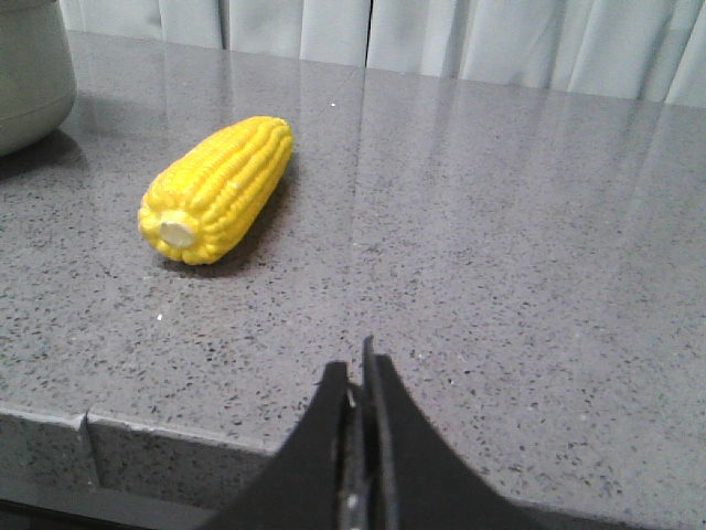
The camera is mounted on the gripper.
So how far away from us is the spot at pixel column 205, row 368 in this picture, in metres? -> 0.216 m
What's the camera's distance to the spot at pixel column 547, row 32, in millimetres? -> 679 mm
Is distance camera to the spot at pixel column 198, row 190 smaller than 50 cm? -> yes
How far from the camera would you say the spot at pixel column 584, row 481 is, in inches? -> 7.3 in
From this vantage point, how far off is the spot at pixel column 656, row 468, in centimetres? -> 19.3 cm
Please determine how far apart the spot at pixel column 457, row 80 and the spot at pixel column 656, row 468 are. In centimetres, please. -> 59.5 cm
